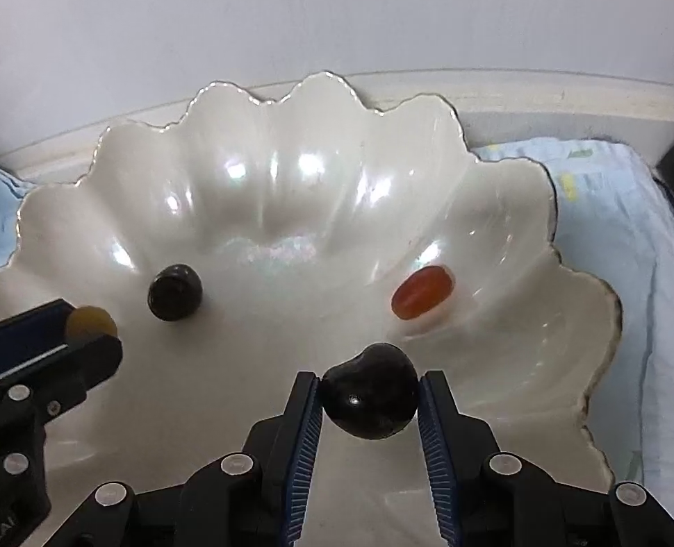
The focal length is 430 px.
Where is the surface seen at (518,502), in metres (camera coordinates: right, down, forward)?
(0.029, 0.039, 0.059)

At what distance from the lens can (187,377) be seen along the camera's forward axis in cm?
18.8

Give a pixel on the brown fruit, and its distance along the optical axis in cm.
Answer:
(91, 321), 14.1 cm

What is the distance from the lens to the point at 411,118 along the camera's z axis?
0.189 m

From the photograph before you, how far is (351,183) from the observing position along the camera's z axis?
0.685 feet

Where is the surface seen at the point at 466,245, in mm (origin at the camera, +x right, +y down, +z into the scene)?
(55, -12, 176)

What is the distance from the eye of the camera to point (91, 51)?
20.3cm

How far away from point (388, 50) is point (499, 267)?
135 mm

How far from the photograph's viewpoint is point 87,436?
0.170 metres

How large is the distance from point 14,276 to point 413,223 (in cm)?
20.9

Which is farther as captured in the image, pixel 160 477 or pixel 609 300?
pixel 160 477

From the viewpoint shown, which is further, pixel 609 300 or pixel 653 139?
pixel 653 139

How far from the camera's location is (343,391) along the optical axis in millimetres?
110

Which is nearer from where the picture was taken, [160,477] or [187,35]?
[160,477]

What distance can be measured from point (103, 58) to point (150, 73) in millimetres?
34

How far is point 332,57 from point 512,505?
0.225 m

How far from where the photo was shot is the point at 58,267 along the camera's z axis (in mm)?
201

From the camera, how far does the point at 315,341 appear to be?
19.1cm

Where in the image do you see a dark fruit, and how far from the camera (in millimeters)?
[372, 391], 108 millimeters
